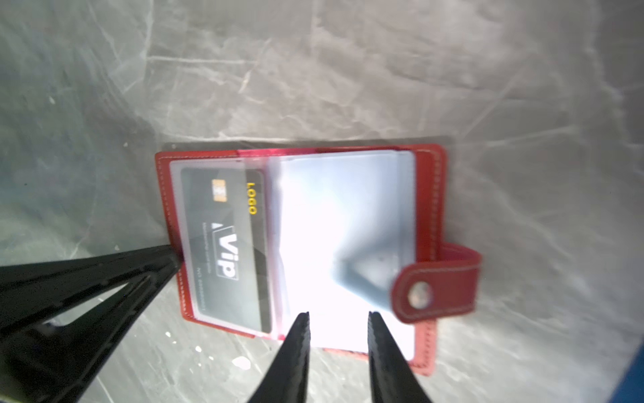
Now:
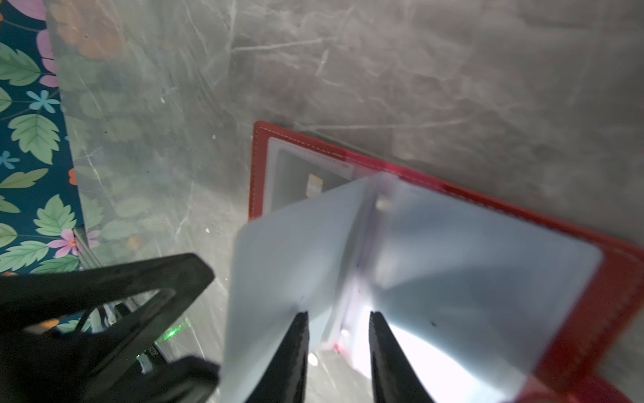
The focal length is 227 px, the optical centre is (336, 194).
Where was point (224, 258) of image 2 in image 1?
hidden
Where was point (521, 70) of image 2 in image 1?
[392, 104]
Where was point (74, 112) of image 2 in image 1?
out of view
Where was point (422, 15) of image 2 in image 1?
[325, 55]
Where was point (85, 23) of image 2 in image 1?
out of view
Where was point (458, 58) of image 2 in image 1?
[351, 91]
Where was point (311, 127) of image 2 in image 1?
[236, 139]
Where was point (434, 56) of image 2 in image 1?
[335, 88]
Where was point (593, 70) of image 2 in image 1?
[432, 107]
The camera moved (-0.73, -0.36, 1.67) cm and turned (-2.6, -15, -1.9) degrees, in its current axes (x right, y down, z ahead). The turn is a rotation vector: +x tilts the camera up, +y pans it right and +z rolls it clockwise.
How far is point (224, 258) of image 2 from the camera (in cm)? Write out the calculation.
Match in image 1: hidden, so can't triangulate
Depth ≈ 17.7 cm
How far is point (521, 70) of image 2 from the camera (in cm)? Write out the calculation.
Match in image 1: (392, 104)
Lens distortion: small, but non-square pixels can throw off triangulation
Depth ≈ 6.8 cm
